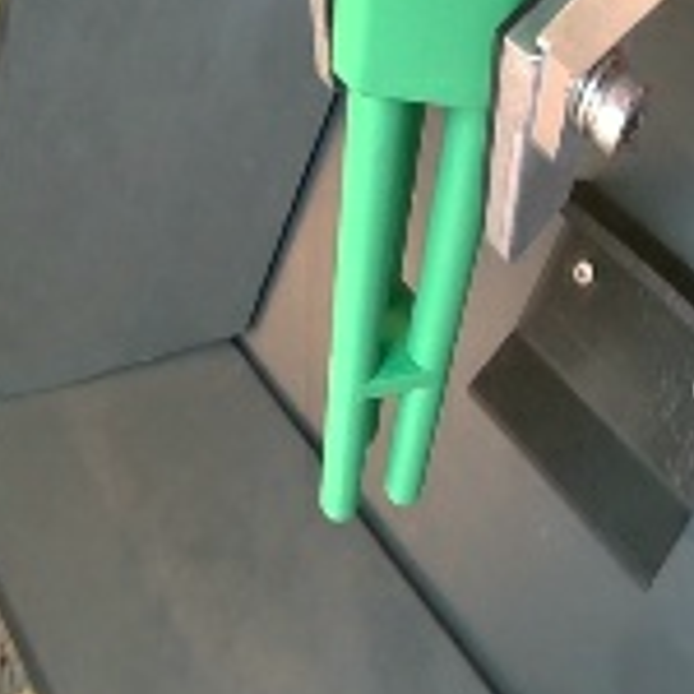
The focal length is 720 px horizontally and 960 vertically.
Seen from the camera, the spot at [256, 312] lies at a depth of 0.549 meters.
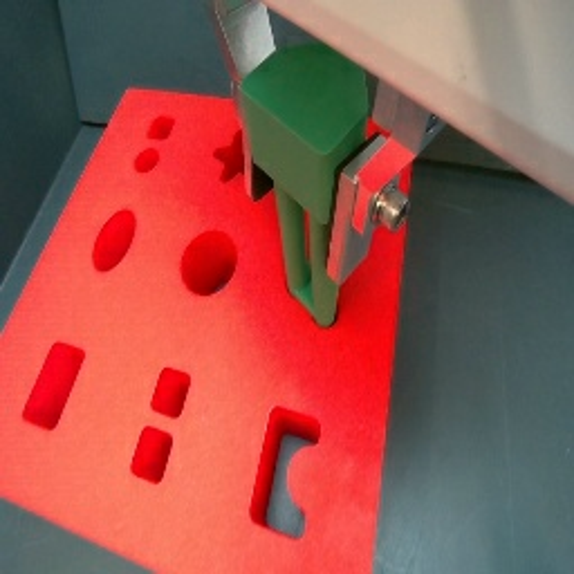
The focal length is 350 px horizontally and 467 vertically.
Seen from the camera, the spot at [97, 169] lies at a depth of 0.251 meters.
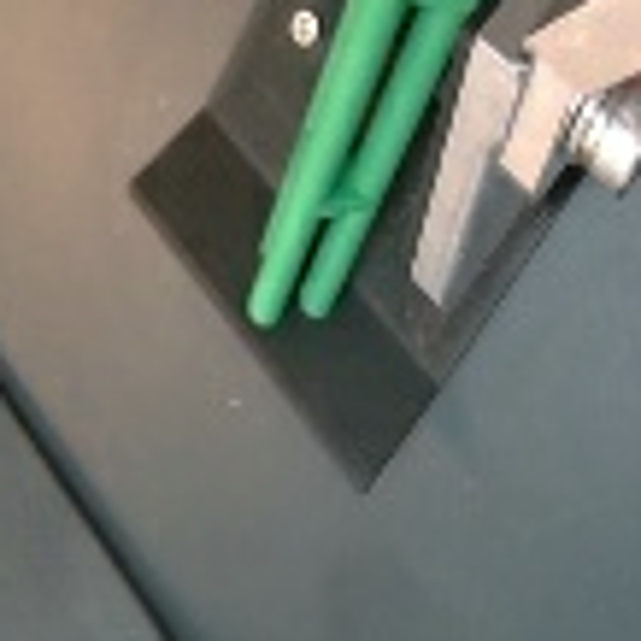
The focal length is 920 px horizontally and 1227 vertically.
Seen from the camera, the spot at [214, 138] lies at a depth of 0.350 meters.
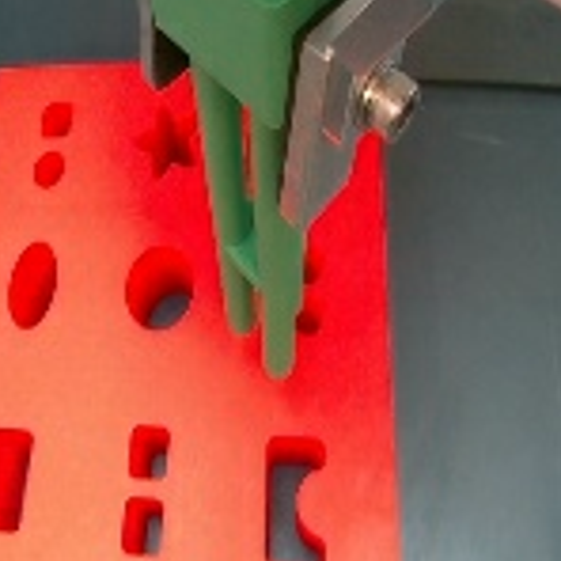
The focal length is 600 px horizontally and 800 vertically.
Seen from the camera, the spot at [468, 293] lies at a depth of 0.350 meters.
